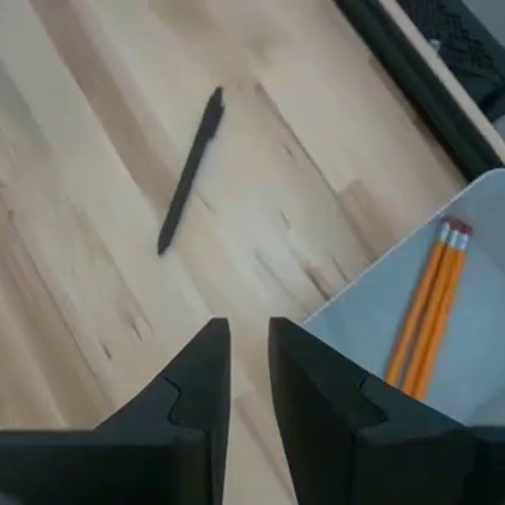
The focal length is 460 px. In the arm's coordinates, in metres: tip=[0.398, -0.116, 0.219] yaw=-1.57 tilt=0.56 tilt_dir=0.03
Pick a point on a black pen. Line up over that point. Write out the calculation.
Black pen: at (213, 110)
Spot straight below the gripper: (224, 341)
Gap right in the image ~ -0.009 m
Gap up in the image ~ 0.182 m
Image right, in the arm's axes = (cos(yaw), sin(yaw)) = (cos(-1.57), sin(-1.57)) = (0.001, -1.000)
Image up, in the arm's axes = (-sin(yaw), cos(yaw)) = (1.000, 0.001)
Move = gap right * image right + gap up * image up = -0.009 * (0.001, -1.000) + 0.182 * (1.000, 0.001) = (0.182, 0.009) m
Goal = tip + move = (0.398, -0.116) + (0.182, 0.009) = (0.580, -0.107) m
Length of the move = sqrt(0.182**2 + 0.009**2) = 0.182 m
Already lined up (within 0.02 m)? 0.182 >= 0.02, so no
